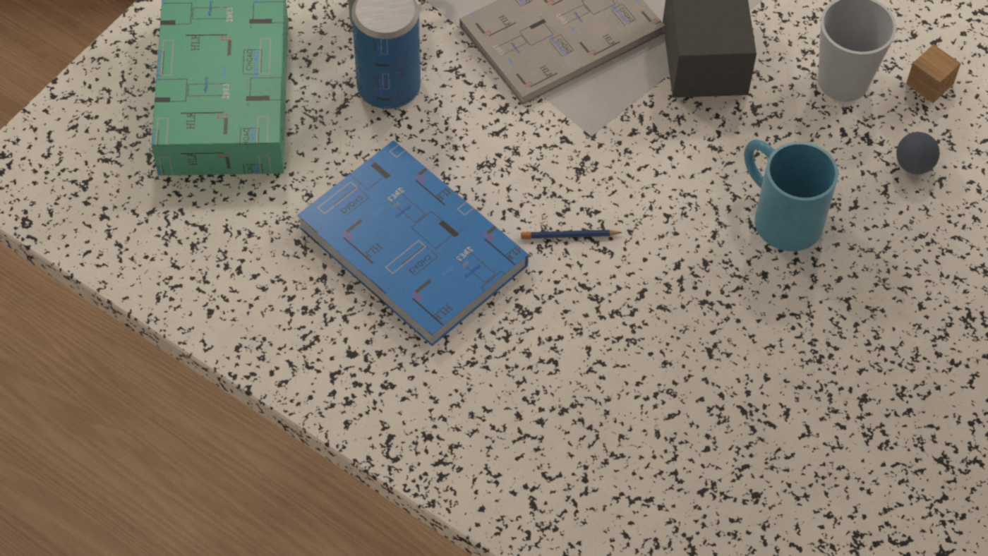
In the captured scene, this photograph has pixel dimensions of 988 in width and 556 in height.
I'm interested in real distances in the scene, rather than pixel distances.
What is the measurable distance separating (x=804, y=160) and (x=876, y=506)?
0.35 meters

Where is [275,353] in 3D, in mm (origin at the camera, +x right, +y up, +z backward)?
(-206, -72, -1892)

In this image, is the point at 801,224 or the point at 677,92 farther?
the point at 677,92

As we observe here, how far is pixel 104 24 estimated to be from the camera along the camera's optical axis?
10.614 feet

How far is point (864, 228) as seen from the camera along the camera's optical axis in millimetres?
1979

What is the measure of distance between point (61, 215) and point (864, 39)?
0.83 m

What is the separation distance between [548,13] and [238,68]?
1.095 feet

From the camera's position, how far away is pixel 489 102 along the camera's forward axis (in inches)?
80.86

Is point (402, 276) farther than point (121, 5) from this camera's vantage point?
No

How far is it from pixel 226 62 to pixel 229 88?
0.03m

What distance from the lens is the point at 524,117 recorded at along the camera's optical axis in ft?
6.71

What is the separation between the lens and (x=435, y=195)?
6.450ft

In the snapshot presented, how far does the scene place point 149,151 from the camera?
2014mm

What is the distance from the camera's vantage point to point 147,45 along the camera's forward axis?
2086 mm

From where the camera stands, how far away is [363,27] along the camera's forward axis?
194.9cm

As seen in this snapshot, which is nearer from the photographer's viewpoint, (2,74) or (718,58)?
(718,58)

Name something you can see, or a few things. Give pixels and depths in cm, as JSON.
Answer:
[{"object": "pencil", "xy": [567, 233], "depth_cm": 196.2}, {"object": "box", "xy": [709, 47], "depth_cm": 200.8}]

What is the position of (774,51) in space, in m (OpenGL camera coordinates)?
(0.294, 0.237, -2.096)
